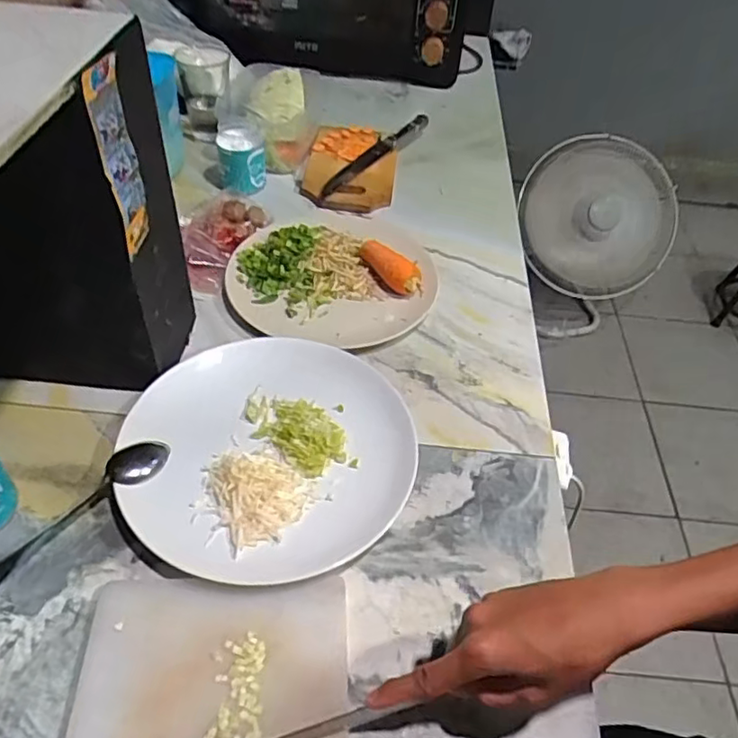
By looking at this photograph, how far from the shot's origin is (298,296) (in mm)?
719

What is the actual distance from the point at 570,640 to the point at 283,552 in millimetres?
234

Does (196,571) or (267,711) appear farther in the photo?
(196,571)

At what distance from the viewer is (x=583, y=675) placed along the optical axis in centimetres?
36.9

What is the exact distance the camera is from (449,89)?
117.2cm

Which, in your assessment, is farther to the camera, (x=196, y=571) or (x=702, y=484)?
(x=702, y=484)

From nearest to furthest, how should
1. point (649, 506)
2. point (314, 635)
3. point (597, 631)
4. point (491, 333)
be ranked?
point (597, 631)
point (314, 635)
point (491, 333)
point (649, 506)

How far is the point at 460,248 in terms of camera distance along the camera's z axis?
821mm

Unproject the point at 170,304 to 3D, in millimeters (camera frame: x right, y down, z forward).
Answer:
(-199, -64, 619)

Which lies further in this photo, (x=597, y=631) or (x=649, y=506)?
(x=649, y=506)

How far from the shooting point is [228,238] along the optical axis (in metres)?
0.77

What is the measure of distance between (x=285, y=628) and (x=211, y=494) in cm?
13.4

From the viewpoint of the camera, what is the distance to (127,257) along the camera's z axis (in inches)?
19.83

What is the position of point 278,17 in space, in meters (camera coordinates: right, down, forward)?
(-0.155, -0.603, 1.062)

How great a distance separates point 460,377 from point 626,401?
1.25 meters

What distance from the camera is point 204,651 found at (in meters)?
0.46

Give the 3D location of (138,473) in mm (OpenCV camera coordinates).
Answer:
(-205, 93, 550)

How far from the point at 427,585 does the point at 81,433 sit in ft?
1.15

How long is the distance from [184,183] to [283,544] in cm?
54.5

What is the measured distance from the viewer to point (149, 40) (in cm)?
93.0

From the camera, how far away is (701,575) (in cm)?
38.3

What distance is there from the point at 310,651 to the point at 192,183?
0.64 m

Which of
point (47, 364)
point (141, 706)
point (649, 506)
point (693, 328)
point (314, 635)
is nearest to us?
point (141, 706)
